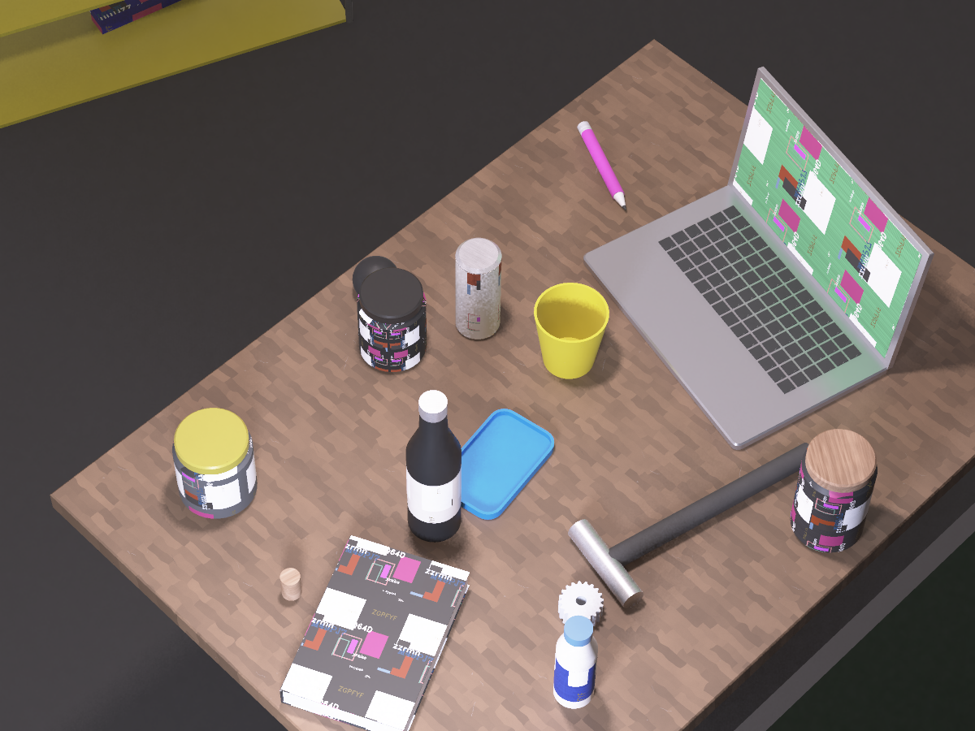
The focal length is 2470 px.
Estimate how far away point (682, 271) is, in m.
2.964
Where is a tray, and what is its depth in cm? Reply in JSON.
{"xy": [501, 461], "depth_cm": 281.2}
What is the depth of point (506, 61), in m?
4.128
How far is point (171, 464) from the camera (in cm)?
280.8
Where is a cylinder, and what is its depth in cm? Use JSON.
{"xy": [291, 584], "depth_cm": 267.9}
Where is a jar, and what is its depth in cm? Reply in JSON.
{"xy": [392, 320], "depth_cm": 280.4}
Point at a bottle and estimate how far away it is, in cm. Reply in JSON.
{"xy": [434, 473], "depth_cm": 263.8}
